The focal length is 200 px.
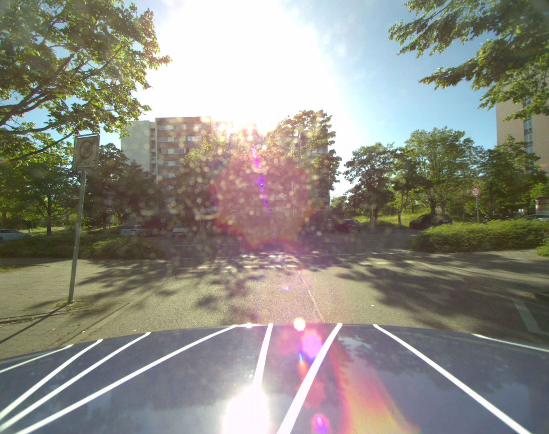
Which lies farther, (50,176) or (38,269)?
(50,176)

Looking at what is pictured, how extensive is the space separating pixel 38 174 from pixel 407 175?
149 ft

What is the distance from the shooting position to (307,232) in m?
21.1

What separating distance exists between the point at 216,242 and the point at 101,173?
2918 centimetres

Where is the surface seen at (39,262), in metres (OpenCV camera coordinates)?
(-9.16, 1.78, 7.74)

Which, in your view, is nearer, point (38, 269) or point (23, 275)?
point (23, 275)

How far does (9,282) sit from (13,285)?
1.45 ft

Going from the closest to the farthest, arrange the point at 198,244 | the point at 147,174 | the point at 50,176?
the point at 198,244, the point at 50,176, the point at 147,174

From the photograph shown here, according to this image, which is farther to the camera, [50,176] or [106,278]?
[50,176]

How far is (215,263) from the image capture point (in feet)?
25.8

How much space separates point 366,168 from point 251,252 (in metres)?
28.9

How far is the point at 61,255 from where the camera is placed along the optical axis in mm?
8131

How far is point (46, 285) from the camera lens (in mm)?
4961

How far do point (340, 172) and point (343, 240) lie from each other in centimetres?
1171

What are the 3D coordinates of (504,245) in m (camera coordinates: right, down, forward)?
(9.03, 1.13, 8.16)

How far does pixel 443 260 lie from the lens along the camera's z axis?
7.40 metres

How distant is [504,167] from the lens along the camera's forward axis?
24848 millimetres

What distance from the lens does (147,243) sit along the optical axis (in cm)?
941

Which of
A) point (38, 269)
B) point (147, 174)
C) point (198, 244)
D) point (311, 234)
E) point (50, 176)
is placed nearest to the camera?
point (38, 269)

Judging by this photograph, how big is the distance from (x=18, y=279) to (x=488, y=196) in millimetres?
43092

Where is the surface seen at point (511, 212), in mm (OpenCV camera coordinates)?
(60090, -1000, 53018)

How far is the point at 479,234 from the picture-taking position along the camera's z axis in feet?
28.4

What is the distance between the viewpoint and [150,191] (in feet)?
84.3
